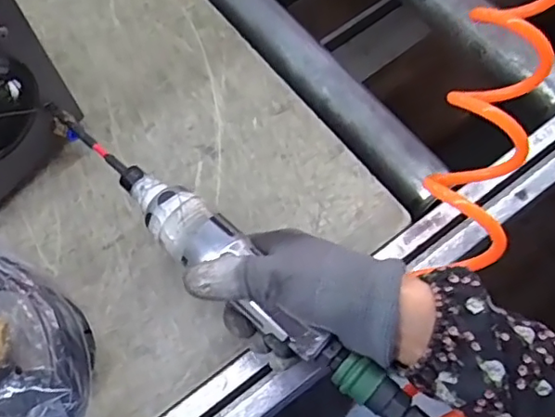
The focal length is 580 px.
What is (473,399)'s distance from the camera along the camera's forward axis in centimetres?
30.9

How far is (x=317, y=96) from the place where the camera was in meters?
0.513

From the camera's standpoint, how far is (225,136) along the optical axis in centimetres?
47.4

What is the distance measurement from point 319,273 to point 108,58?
309 millimetres

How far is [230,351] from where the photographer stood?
15.99 inches

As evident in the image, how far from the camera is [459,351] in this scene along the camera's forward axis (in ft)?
1.003

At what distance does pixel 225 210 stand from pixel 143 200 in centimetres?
8.2

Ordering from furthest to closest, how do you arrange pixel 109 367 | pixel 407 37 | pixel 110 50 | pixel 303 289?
pixel 407 37 → pixel 110 50 → pixel 109 367 → pixel 303 289

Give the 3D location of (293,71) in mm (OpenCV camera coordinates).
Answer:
(14, -124, 525)

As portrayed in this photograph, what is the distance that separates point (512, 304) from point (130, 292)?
136.7cm

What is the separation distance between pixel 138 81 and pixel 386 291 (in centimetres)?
30.2

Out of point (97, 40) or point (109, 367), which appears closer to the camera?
point (109, 367)

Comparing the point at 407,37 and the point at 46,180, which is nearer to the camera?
the point at 46,180

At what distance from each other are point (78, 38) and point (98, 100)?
7.3cm

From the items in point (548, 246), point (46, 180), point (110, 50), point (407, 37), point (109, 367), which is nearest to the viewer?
point (109, 367)

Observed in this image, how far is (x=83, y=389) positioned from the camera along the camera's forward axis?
0.344 meters

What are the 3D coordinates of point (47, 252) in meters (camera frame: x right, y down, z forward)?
(-0.177, 0.034, 0.438)

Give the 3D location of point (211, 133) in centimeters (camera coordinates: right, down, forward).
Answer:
(-5.5, -6.2, 47.6)

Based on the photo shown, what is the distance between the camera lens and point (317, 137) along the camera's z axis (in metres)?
0.473

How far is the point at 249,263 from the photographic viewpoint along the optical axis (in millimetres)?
324

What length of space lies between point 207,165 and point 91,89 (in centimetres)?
12.9

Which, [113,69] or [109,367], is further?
[113,69]

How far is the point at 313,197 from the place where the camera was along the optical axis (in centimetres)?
45.0
